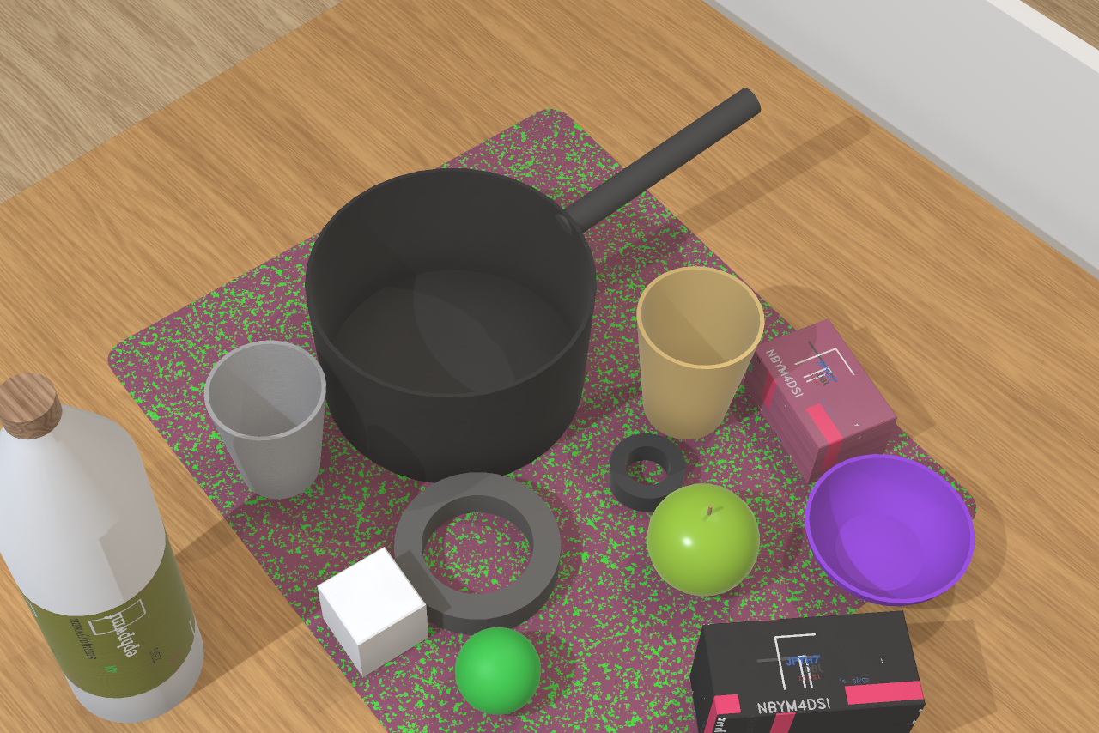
**The bowl @ [889, 530] — depth?**
Estimated at 112.4 cm.

**Please report the distance between the lens and the cube @ [373, 611].**
Close to 102.4 cm.

**Let me check the distance from the pot @ [469, 308] to the bowl @ [889, 530].**
About 35.3 cm, straight-line.

**Please report the distance between the lens and the pot @ [469, 308].**
About 122.3 cm.

**Taking depth into account, what's the distance between the surface at [692, 345] and the cube @ [373, 611]?**
They're about 31.6 cm apart.

**Find the real distance, not the image one, between the surface at [482, 687] and the cup @ [270, 406].**
Best guess: 26.6 cm.

**how far away is the surface at [199, 651] from the surface at [812, 581]**
Best guess: 41.5 cm.

**Estimate depth: the cup @ [270, 406].**
Around 113.2 cm.

